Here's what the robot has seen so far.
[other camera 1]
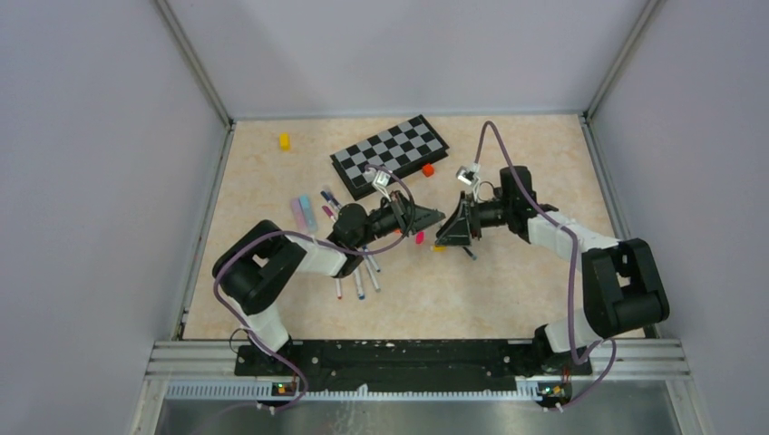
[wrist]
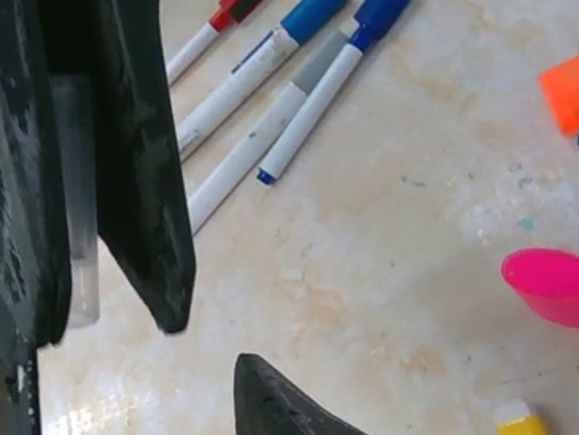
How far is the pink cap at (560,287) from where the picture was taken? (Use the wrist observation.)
roughly 218 mm
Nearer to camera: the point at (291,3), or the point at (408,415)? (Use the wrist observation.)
the point at (408,415)
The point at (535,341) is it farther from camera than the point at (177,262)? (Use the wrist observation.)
yes
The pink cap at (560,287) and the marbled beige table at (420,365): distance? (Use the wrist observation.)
roughly 62 mm
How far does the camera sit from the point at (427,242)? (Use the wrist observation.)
roughly 279 mm
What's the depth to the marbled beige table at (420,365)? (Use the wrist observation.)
roughly 261 mm
